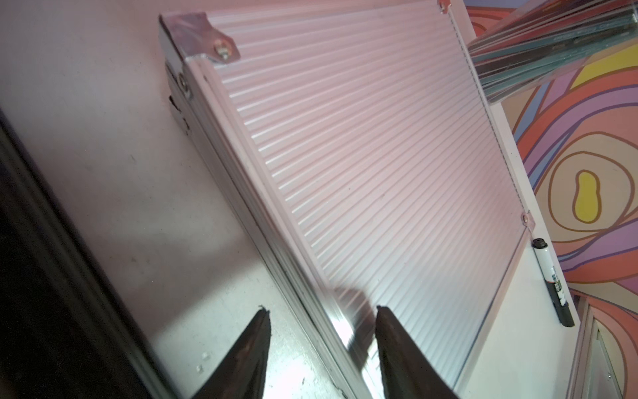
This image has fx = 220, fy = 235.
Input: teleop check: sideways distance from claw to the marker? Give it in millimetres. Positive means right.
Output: 360
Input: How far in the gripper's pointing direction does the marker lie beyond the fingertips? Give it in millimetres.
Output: 182
